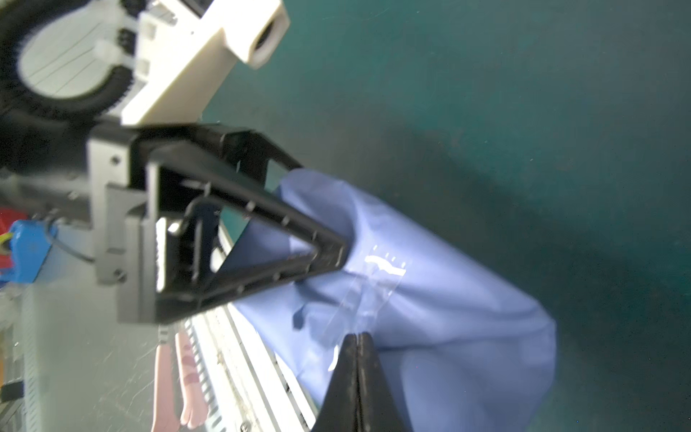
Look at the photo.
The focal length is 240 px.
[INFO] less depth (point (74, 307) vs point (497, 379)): Point (497, 379).
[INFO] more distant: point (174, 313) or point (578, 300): Point (578, 300).
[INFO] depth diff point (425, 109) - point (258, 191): 16.1 centimetres.
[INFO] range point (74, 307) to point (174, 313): 56.7 centimetres.
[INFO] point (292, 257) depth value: 11.6 centimetres.
